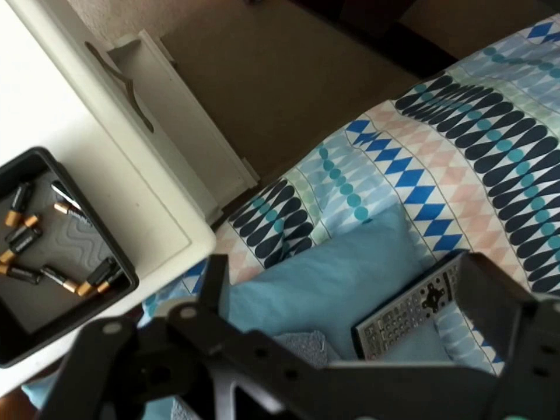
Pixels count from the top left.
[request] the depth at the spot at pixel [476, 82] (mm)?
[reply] 600 mm.
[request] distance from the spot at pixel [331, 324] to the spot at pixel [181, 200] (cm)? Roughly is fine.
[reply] 21 cm.
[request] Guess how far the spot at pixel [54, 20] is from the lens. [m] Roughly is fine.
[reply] 0.43 m.
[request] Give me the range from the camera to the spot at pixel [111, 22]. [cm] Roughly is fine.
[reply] 105 cm.
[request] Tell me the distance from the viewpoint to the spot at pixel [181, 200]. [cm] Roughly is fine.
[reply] 46 cm.
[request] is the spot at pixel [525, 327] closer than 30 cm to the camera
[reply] Yep.
